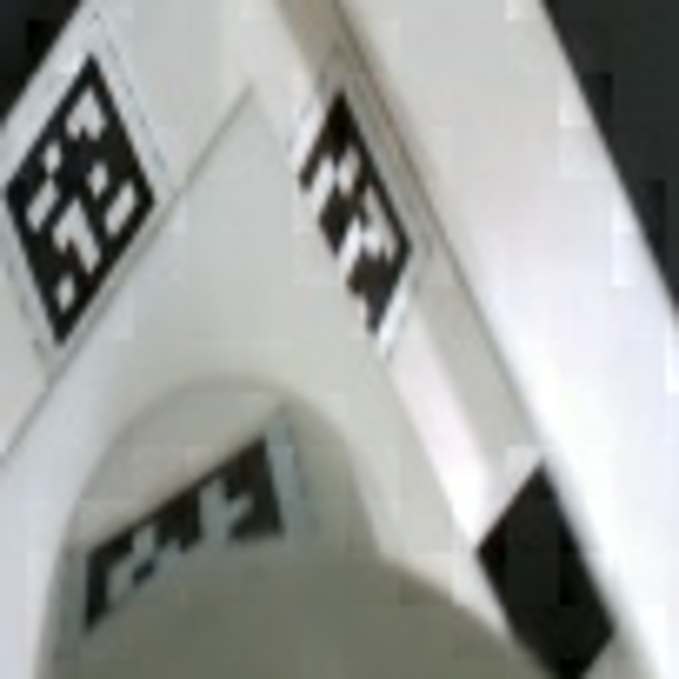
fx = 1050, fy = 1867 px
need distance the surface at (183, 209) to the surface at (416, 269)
2.6 inches

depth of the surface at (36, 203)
6.5 inches

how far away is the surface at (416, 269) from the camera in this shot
7.1 inches

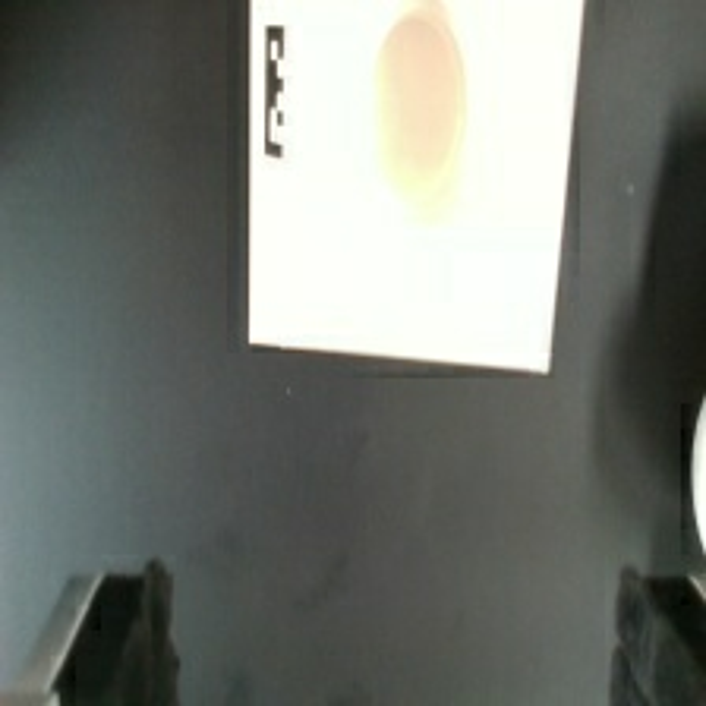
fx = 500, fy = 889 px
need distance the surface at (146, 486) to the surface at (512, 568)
5.2 inches

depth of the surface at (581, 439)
7.0 inches

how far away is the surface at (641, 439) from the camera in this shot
7.0 inches

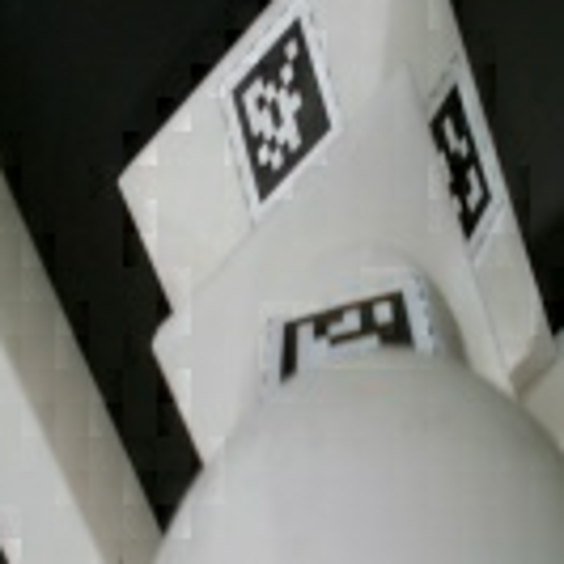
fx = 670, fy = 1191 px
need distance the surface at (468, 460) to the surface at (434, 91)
4.5 inches

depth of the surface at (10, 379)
6.4 inches

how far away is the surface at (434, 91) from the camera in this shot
6.5 inches

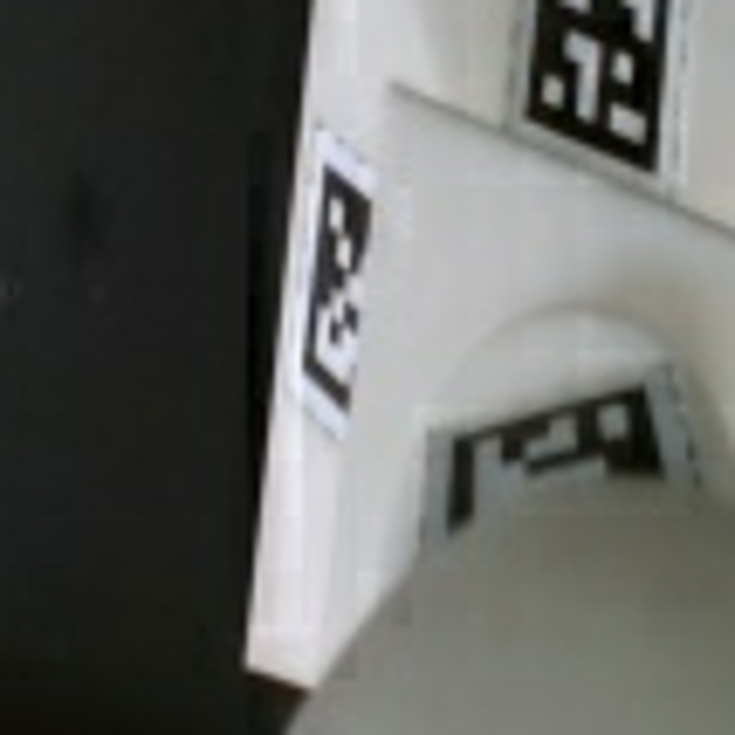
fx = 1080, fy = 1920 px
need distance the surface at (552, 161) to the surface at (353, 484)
1.2 inches

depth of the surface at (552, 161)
4.8 inches

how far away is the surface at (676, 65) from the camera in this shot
6.4 inches

